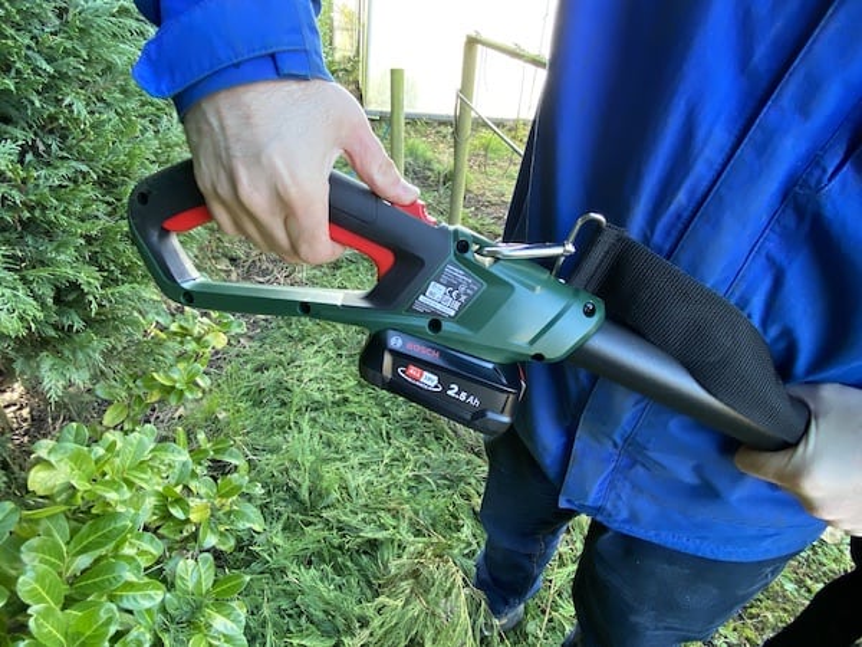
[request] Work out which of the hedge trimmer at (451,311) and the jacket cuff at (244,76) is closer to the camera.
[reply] jacket cuff
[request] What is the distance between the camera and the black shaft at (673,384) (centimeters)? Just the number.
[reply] 54.8
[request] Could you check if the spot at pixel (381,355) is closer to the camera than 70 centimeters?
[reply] yes
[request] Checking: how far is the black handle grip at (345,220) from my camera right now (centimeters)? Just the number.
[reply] 51.5
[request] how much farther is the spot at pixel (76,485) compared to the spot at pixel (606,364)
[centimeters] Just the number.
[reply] 14.1
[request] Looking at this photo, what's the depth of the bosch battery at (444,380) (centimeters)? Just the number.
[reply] 56.6
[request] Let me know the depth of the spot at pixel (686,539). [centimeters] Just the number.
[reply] 61.3
